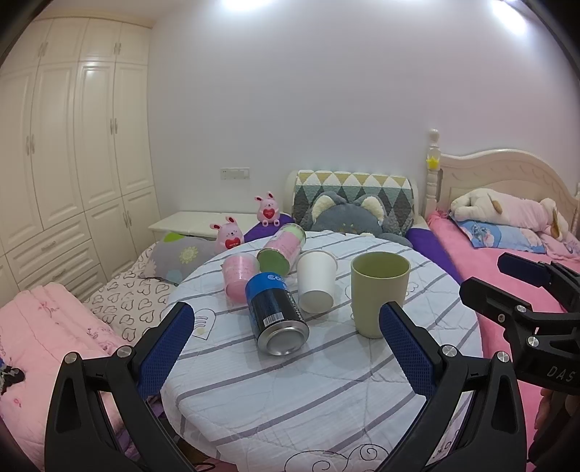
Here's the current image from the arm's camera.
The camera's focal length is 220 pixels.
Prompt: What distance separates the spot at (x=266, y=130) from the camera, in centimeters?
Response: 131.1

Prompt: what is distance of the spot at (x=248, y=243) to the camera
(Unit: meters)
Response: 0.567

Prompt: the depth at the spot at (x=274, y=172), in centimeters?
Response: 141.7

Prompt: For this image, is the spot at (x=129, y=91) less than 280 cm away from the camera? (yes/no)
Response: Yes.

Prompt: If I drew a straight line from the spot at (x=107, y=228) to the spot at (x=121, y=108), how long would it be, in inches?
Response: 41.3

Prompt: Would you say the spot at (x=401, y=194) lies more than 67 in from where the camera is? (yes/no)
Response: No.

